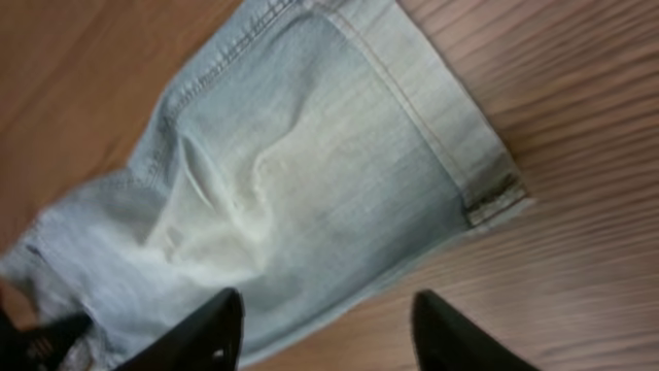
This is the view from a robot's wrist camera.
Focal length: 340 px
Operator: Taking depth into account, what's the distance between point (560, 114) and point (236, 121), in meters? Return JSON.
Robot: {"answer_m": 0.220}
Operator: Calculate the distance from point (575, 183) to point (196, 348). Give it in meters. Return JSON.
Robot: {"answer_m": 0.216}
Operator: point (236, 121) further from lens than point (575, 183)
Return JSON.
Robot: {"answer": true}
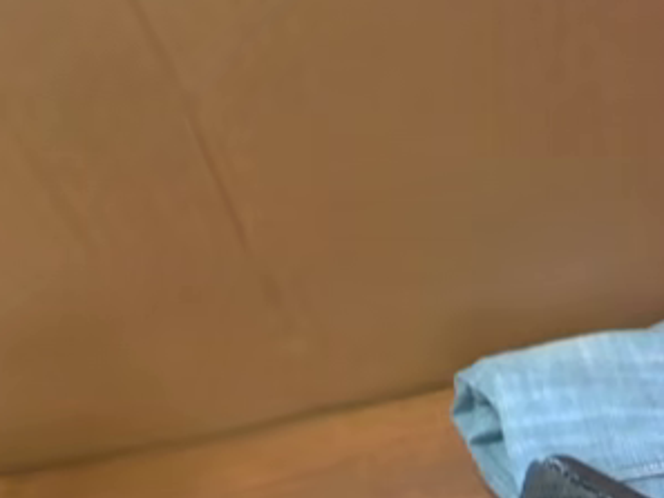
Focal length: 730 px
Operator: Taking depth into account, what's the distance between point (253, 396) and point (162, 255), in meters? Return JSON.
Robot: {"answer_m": 0.211}
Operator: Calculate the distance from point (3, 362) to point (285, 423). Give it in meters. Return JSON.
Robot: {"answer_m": 0.317}
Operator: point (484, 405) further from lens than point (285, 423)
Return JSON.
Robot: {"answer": false}
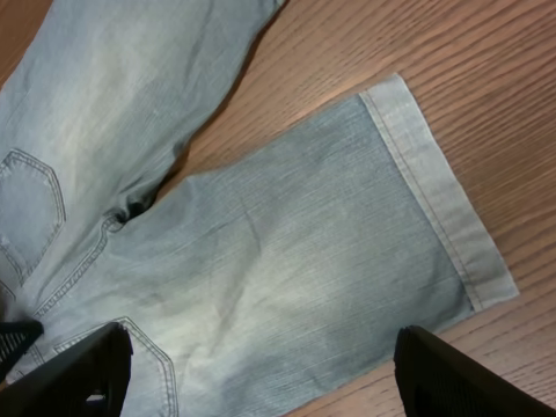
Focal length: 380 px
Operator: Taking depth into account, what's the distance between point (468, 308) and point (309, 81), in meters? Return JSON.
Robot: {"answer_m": 0.230}
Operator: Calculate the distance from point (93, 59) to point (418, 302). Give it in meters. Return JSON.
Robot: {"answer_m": 0.397}
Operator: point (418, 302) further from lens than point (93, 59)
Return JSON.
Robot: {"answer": false}
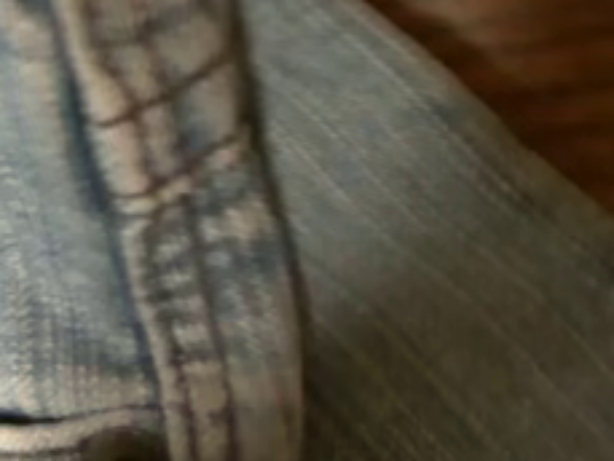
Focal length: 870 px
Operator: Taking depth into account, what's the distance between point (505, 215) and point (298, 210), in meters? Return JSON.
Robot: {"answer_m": 0.018}
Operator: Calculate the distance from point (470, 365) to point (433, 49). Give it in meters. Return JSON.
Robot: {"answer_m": 0.029}
